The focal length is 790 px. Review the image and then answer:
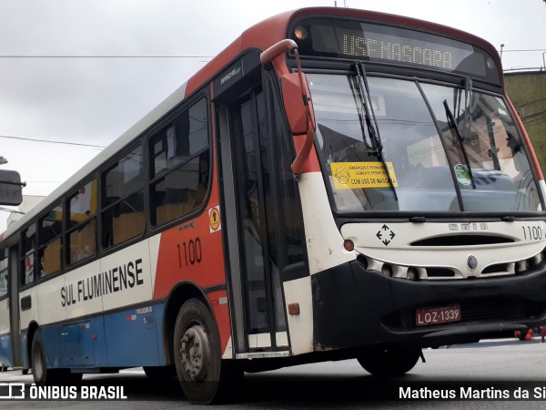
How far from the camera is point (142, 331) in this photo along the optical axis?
8959mm

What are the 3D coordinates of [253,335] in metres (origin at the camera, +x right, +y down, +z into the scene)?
(-0.17, 1.15, 6.97)

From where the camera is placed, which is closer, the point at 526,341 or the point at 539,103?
the point at 526,341

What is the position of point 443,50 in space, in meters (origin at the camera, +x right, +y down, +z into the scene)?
(1.59, -1.43, 7.31)

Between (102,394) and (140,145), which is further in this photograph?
(102,394)

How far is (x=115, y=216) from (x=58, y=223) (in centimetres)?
317

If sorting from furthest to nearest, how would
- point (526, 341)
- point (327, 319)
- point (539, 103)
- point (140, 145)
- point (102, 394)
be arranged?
point (539, 103), point (526, 341), point (102, 394), point (140, 145), point (327, 319)

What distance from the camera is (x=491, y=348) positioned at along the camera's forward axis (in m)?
18.5

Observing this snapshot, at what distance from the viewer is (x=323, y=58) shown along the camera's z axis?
663 cm

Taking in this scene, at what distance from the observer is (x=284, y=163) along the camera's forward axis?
6.45m

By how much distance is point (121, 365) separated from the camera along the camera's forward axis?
31.8ft

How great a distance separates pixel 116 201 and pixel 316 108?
4217 mm

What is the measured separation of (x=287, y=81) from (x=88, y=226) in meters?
5.73

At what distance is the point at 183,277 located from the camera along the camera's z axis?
7.96 metres

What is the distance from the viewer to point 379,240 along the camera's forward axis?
238 inches

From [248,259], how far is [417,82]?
2.18m

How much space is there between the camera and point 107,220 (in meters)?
10.2

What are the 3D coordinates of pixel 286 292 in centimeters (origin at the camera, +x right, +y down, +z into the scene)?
(11, 70, 632)

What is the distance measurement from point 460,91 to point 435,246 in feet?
5.64

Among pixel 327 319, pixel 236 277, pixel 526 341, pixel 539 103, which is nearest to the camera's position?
pixel 327 319

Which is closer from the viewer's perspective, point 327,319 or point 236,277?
point 327,319

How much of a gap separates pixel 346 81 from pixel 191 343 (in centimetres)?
301

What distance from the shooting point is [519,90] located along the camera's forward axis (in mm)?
27983
